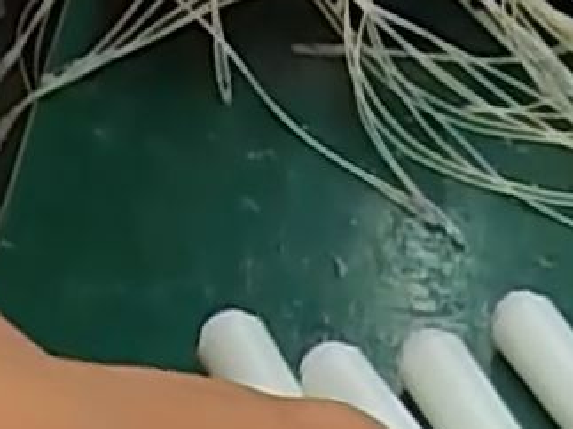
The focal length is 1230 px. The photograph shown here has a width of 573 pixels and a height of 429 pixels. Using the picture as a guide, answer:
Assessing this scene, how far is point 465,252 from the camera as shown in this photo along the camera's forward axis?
39.0 centimetres

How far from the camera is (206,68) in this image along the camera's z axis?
46.5 centimetres

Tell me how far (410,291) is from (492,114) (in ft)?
0.305

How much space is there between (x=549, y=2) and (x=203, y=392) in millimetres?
241

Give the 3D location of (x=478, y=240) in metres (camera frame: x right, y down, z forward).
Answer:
(0.062, 0.008, 0.396)

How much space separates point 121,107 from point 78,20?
5.8 cm

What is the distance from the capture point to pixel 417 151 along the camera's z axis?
0.429 metres

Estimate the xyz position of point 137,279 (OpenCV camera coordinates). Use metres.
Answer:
(-0.047, 0.021, 0.399)

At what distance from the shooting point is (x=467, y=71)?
1.442ft

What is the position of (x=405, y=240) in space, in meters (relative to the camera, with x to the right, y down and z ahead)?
(0.038, 0.008, 0.396)

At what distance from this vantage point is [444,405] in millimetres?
322

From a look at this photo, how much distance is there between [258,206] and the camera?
415mm

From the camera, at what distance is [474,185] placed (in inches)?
16.29

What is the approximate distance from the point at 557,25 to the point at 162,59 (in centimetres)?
14.7

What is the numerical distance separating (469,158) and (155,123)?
0.115 meters

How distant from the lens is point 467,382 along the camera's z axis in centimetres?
32.4

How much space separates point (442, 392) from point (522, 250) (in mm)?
83

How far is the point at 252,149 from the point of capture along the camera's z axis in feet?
1.447
